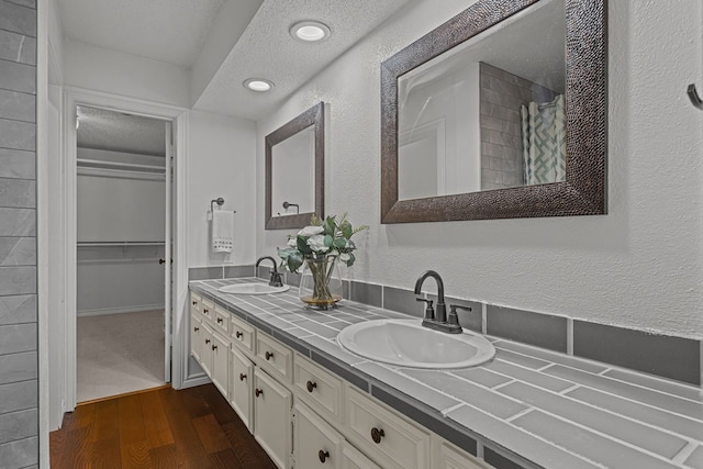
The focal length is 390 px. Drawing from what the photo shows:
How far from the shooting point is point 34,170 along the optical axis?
1.37 meters

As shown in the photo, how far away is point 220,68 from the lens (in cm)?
218

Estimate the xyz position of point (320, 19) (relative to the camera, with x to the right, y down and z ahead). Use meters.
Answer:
(-0.14, -0.94, 1.68)

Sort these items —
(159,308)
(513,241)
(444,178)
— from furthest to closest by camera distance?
(159,308)
(444,178)
(513,241)

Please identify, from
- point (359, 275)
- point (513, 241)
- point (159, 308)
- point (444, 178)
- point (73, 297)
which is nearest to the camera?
point (513, 241)

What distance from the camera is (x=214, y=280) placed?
9.37 feet

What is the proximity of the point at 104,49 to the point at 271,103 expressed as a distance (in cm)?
113

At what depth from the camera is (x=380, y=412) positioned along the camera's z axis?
888 mm

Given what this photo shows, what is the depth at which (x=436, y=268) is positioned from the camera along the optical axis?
142 cm

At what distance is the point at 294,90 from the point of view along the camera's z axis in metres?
2.47

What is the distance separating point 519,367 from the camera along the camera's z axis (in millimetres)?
933

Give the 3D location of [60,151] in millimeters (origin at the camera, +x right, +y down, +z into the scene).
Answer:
(-1743, -501, 2314)

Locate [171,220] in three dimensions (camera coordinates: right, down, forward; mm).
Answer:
(-1377, -109, 2959)

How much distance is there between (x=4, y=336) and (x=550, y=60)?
1.94 m

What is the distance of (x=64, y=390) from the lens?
2.40 meters

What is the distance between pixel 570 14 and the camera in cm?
101

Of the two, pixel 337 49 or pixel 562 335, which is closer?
pixel 562 335

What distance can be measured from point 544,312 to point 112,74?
115 inches

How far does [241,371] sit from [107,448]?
37.0 inches

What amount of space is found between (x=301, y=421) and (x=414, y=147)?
3.53 feet

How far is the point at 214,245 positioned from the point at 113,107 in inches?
44.8

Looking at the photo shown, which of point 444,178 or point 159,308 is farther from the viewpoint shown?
point 159,308

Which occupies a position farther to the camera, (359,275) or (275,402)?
(359,275)
